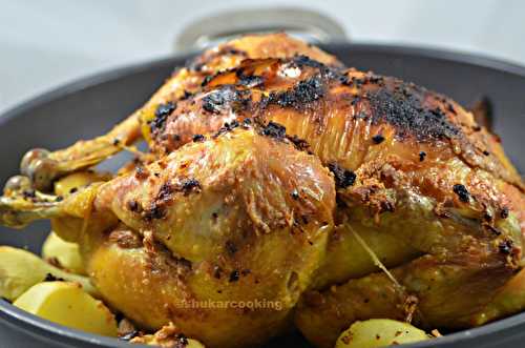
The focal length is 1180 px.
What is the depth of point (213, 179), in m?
0.537
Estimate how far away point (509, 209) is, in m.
0.555
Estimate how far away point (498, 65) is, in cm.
73.9
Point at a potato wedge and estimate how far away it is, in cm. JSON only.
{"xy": [68, 307], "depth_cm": 58.7}
